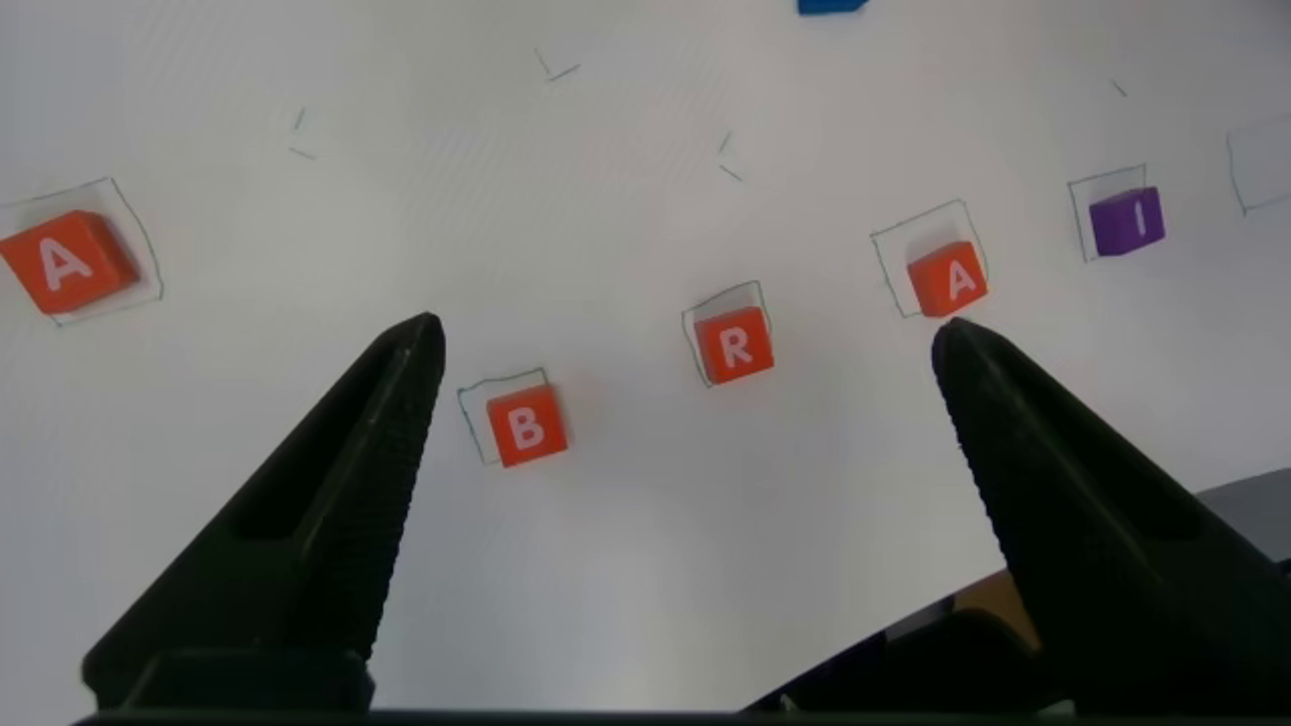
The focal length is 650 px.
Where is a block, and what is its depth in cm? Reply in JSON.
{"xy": [69, 261], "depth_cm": 24.1}
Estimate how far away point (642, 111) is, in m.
0.295
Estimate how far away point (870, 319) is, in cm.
33.1
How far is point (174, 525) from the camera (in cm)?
27.2
